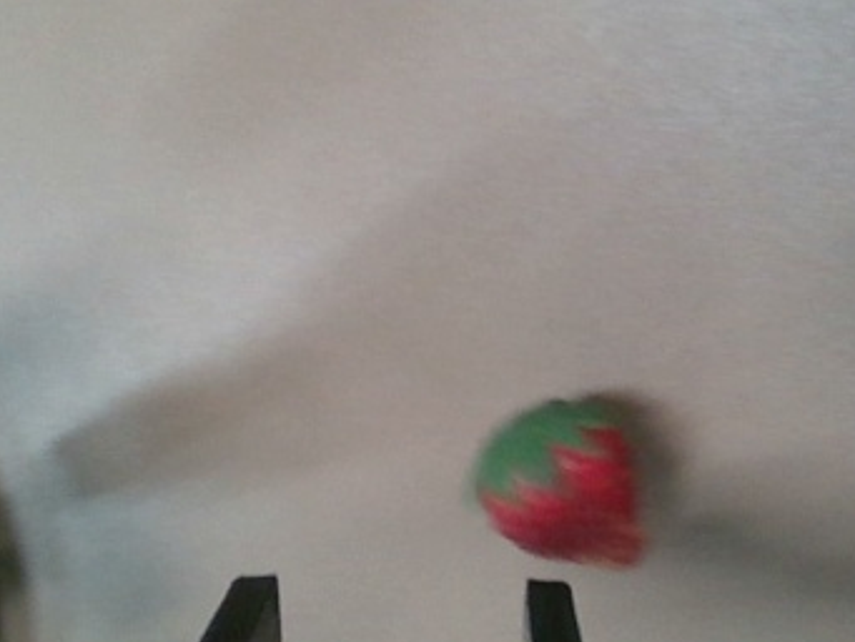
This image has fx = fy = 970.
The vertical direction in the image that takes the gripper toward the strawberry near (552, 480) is up.
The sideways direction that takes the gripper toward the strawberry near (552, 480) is right.
